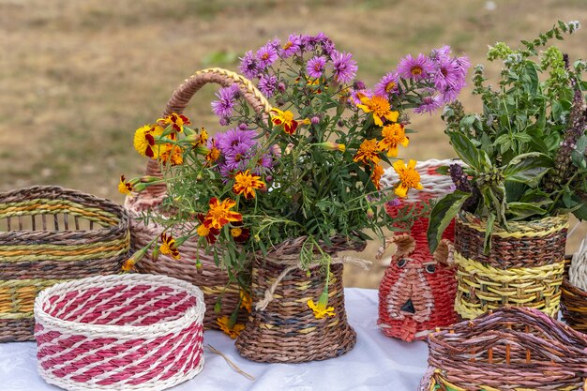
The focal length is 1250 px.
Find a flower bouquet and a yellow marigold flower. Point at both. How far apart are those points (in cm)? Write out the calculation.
Flower bouquet: pixel (287, 183), depth ≈ 154.6 cm
Yellow marigold flower: pixel (378, 109), depth ≈ 152.1 cm
Gap in the image plane ≈ 14.3 cm
Depth gap = 154.6 − 152.1 = 2.5 cm
Total distance = √(gap in the image plane² + depth gap²) = √(14.3² + 2.5²) = 14.5 cm
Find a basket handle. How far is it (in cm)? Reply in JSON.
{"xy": [192, 90], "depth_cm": 179.4}
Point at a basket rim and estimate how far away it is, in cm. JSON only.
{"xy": [112, 328], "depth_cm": 151.9}
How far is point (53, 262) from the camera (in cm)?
169.1
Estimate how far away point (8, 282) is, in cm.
168.8
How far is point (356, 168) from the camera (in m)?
1.574
